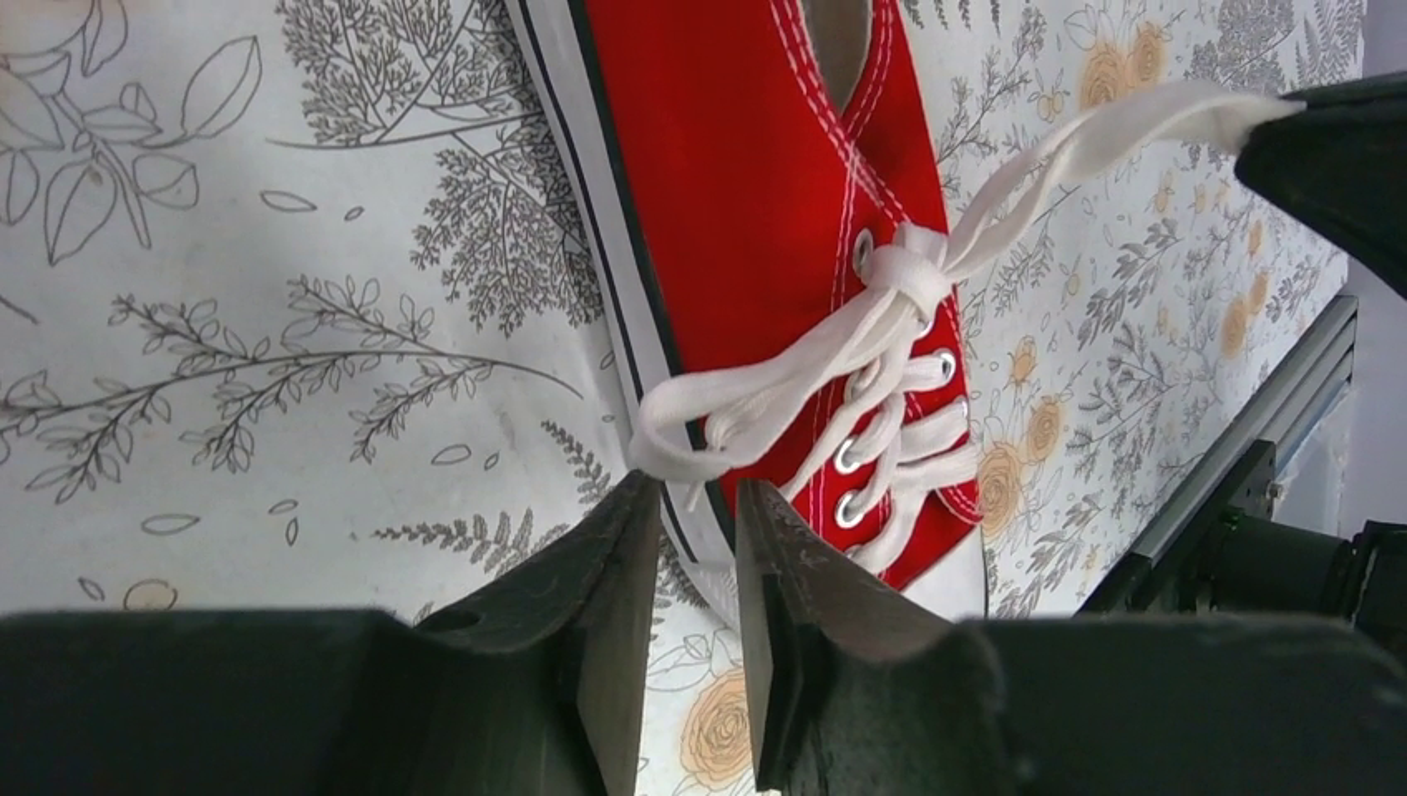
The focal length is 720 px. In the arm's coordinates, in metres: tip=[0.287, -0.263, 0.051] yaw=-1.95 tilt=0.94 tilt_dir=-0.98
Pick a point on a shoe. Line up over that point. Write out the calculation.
Shoe: pixel (783, 264)
Where the gripper would land: (602, 461)
Offset right in the picture ~ 0.012 m
Offset up in the picture ~ 0.047 m
Picture right, in the arm's axes = (cos(yaw), sin(yaw)) = (cos(-1.95), sin(-1.95)) = (-0.370, -0.929)
Picture up, in the arm's axes = (-sin(yaw), cos(yaw)) = (0.929, -0.370)
Move = offset right * picture right + offset up * picture up = 0.012 * (-0.370, -0.929) + 0.047 * (0.929, -0.370) = (0.039, -0.029) m
Goal = tip + move = (0.287, -0.263) + (0.039, -0.029) = (0.326, -0.292) m
Length of the move = sqrt(0.039**2 + (-0.029)**2) = 0.049 m
Lined up to begin with (within 0.02 m)? 0.049 >= 0.02, so no
